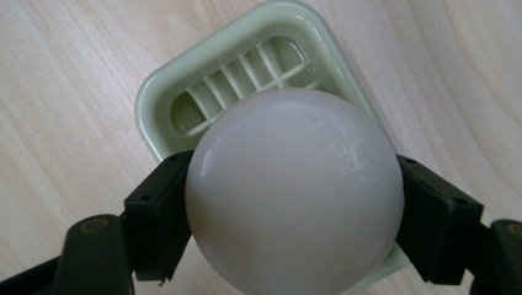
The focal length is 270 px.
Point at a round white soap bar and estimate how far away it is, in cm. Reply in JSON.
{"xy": [294, 192], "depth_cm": 7.0}
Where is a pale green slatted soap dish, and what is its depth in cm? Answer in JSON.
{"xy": [275, 51], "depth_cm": 11.3}
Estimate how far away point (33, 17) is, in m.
0.130
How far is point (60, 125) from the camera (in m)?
0.137
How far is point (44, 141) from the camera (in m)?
0.138
